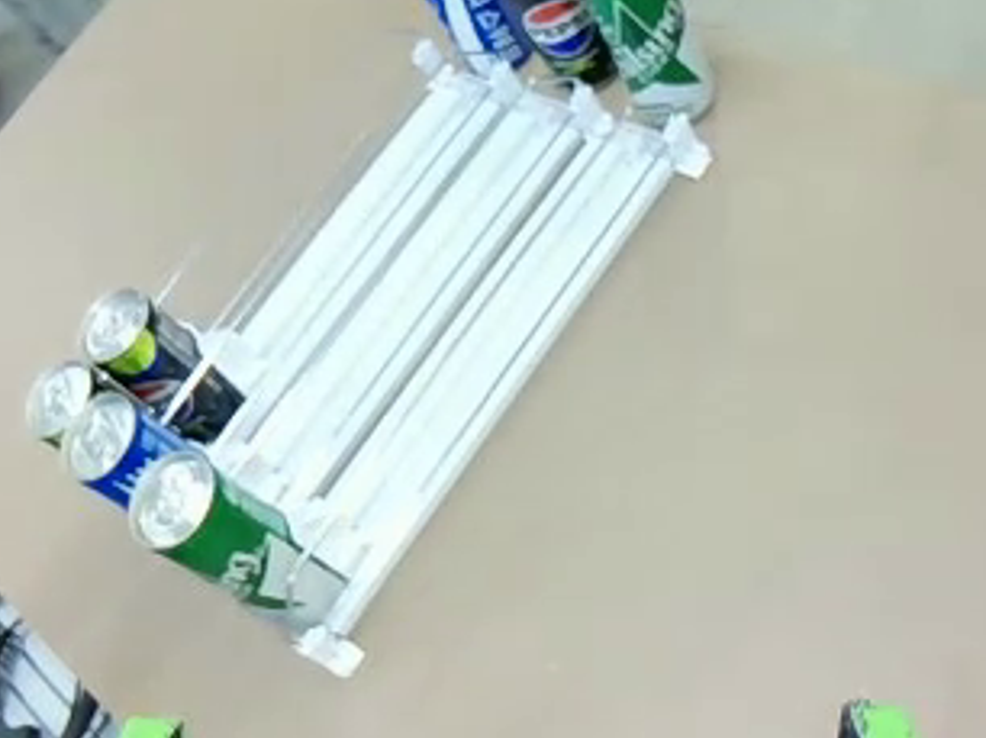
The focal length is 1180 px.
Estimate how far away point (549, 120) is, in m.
0.769
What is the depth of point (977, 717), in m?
0.500
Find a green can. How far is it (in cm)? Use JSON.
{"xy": [194, 514], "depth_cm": 54.5}
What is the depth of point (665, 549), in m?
0.601
